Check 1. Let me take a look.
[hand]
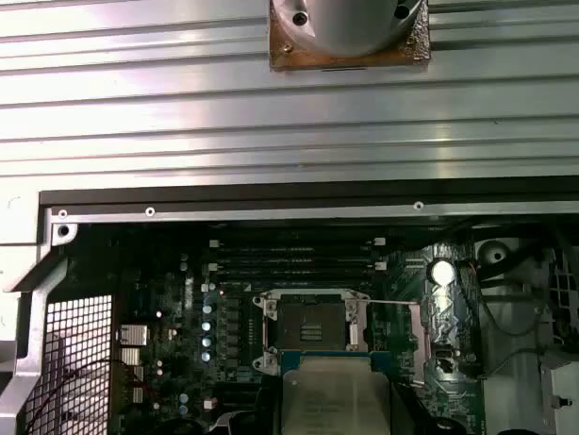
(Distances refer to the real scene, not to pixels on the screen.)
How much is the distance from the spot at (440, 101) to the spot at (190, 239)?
27.4 cm.
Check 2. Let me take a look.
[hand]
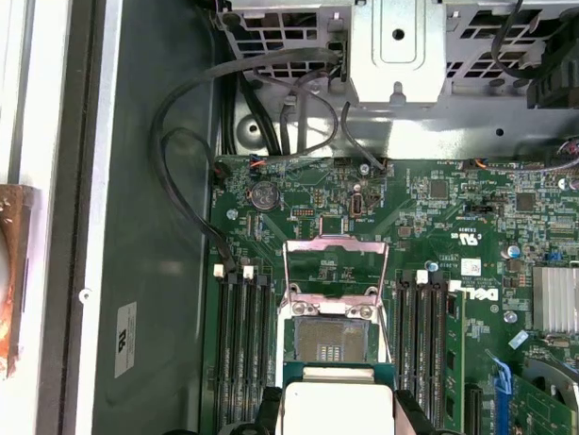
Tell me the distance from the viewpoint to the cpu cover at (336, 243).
21.8 cm.
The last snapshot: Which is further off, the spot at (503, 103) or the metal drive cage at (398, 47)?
The spot at (503, 103).
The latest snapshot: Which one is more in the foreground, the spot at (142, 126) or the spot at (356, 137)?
The spot at (142, 126).
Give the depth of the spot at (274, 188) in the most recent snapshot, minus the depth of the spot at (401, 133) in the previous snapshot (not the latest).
-9.8 cm.
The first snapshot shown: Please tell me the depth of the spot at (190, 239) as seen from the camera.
34.4 cm.
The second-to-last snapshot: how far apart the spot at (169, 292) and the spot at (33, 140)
22.9 cm.
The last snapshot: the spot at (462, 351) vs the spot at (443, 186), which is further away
The spot at (443, 186).
